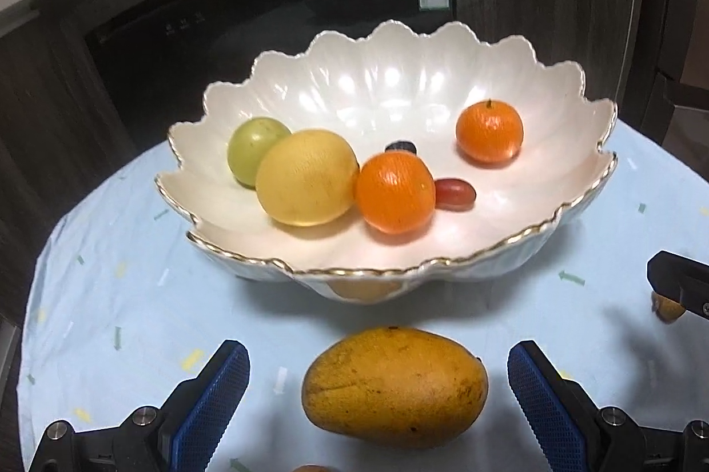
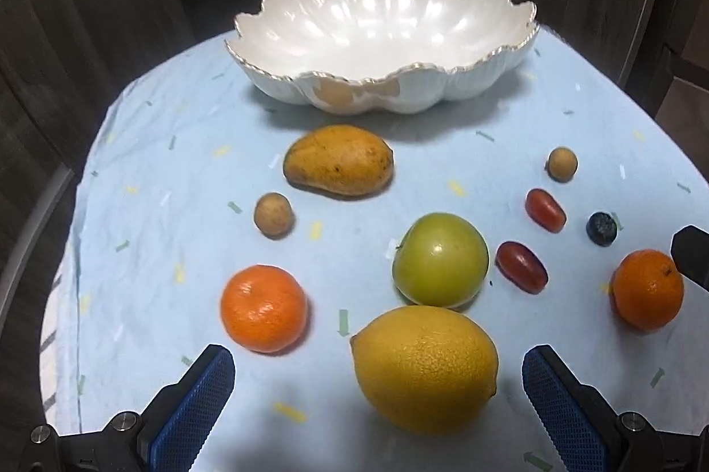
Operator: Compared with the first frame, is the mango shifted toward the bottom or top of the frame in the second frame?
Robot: Top.
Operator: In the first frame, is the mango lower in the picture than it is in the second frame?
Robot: Yes.
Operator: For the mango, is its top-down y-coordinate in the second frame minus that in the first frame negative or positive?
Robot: Negative.
